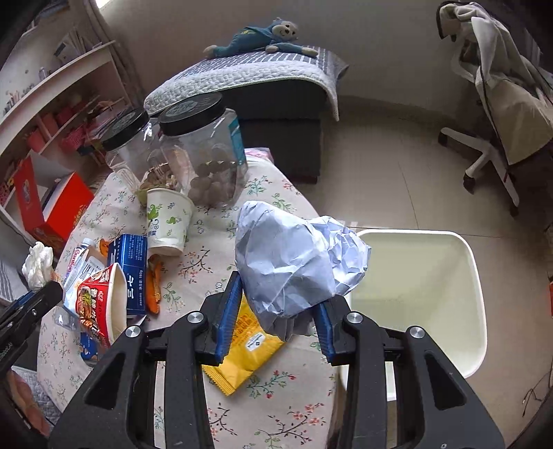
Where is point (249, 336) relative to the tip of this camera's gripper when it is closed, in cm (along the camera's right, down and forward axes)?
(-3.1, 8.4, 8.0)

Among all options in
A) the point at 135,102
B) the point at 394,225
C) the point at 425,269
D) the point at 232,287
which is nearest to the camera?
the point at 232,287

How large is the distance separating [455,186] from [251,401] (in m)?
0.951

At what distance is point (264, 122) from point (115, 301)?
0.518 meters

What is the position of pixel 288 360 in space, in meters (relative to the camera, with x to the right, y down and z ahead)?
(0.013, 0.145, 0.197)

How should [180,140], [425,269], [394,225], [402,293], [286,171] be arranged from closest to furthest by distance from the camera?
[180,140], [425,269], [402,293], [394,225], [286,171]

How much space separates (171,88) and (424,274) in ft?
2.585

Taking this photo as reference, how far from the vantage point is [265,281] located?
0.097m

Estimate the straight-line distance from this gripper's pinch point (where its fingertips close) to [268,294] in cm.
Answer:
3.5

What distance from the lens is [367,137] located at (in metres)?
0.835

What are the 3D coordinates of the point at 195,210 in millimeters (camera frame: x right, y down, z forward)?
(-132, -24, 328)

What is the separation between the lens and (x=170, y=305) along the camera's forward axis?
0.804 feet

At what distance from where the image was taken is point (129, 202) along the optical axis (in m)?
0.372

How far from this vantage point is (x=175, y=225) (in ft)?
0.869

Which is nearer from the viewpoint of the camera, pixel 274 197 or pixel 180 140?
pixel 180 140

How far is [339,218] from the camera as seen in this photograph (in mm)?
612

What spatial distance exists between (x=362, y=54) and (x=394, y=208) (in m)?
0.774

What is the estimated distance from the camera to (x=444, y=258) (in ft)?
0.892

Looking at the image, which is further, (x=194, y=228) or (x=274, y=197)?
(x=274, y=197)

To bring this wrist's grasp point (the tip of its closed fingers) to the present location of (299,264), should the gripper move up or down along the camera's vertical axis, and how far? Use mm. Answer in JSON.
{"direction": "up", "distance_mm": 20}

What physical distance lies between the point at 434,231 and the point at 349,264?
25.4 centimetres

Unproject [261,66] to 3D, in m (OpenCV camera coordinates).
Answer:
(-0.037, -0.391, 0.417)

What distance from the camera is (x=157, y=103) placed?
1.644 feet

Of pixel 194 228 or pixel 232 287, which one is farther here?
pixel 194 228

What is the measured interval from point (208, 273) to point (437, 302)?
1.310ft

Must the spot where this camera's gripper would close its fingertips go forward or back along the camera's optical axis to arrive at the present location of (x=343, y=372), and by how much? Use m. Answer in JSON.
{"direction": "forward", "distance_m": 0.049}

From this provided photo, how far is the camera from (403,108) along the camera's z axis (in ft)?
2.925
